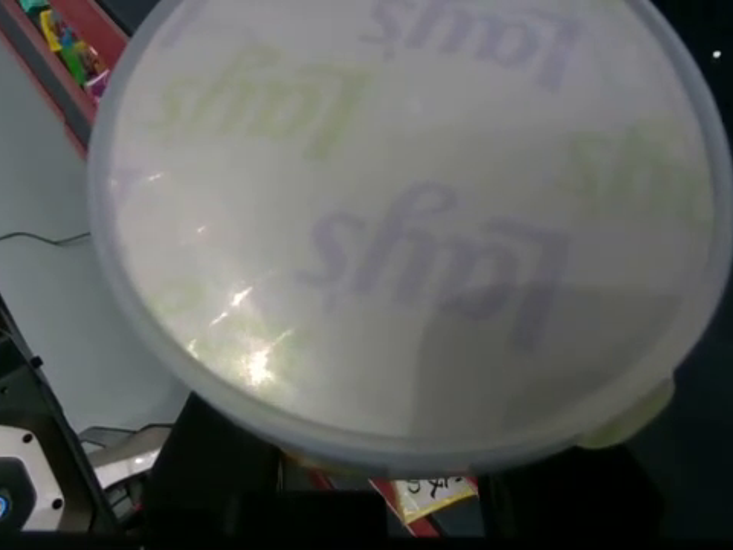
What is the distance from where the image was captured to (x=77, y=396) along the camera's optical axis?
118.7 centimetres

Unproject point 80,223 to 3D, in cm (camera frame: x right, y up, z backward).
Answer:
(-80.4, 14.3, -134.4)

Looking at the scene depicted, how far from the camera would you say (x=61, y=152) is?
1422mm

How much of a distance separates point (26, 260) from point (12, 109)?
0.512m

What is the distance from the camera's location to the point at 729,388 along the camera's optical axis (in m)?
0.272

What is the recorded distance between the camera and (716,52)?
1.191ft

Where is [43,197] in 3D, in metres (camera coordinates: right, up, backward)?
(-0.927, 0.221, -1.366)

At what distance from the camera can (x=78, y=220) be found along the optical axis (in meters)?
1.348

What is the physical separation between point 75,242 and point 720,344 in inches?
58.53

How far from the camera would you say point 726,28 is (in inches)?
13.83

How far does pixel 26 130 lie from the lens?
4.719ft

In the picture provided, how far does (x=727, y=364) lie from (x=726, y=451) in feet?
0.155

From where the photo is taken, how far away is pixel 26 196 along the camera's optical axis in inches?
53.72

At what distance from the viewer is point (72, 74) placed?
95.4 centimetres

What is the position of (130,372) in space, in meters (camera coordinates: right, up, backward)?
(-0.595, -0.245, -1.217)
